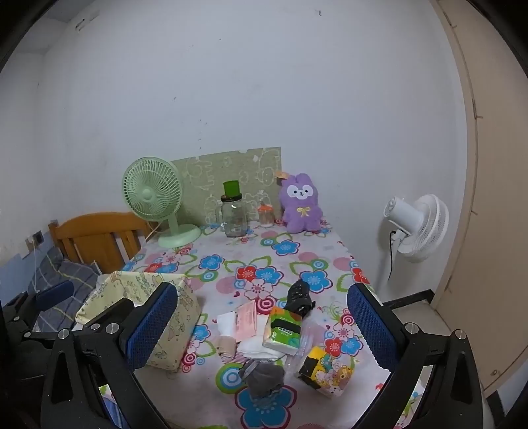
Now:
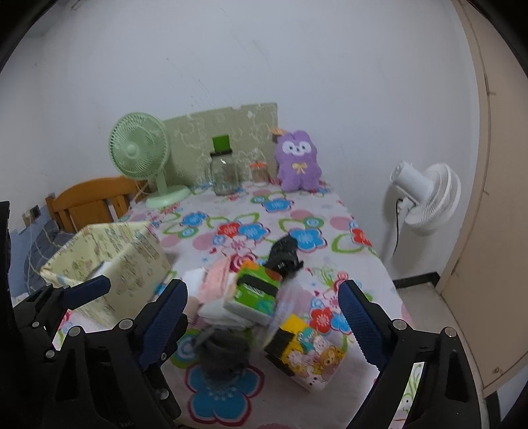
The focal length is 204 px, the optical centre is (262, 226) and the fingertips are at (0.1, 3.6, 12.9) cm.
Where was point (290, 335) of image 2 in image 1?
[315, 360]
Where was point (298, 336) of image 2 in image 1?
[321, 361]
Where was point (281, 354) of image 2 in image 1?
[311, 374]
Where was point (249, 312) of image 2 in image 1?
[283, 347]
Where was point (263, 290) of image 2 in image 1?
[292, 330]
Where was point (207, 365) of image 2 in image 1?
[254, 389]
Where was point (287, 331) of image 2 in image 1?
[313, 358]
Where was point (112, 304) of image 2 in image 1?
[165, 350]
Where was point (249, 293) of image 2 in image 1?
[282, 333]
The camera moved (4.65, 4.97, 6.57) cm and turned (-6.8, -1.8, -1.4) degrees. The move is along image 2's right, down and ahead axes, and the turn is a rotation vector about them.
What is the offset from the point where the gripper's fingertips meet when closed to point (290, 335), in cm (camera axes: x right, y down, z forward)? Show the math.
In image 1: (315, 360)
Lens distortion: too large to triangulate
Estimated depth ≈ 16.9 cm
Right of the camera ≈ 2.6 cm
Down from the camera ≈ 10.1 cm
From the fingertips = (right, down, depth) - fingertips = (2.6, 10.1, 16.9) - (0.1, 3.6, 12.9) = (2.5, 6.5, 4.0) cm
Between the fingers? no
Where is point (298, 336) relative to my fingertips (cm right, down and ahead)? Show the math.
In image 1: (321, 361)
Lens distortion: too large to triangulate
Estimated depth ≈ 16.9 cm
Right of the camera ≈ 3.4 cm
Down from the camera ≈ 10.3 cm
From the fingertips = (right, down, depth) - fingertips = (3.4, 10.3, 16.9) - (0.1, 3.6, 12.9) = (3.3, 6.7, 4.0) cm
Between the fingers? no
